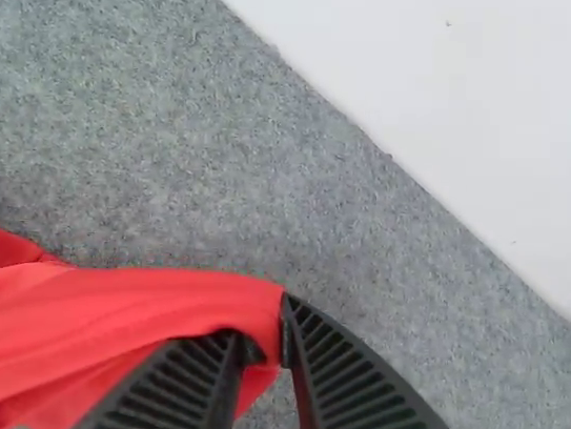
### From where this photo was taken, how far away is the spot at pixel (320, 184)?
410 millimeters

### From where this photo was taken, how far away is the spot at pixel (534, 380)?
485 millimeters

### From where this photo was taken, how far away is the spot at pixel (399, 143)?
446 millimeters

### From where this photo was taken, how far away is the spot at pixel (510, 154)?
400 millimeters

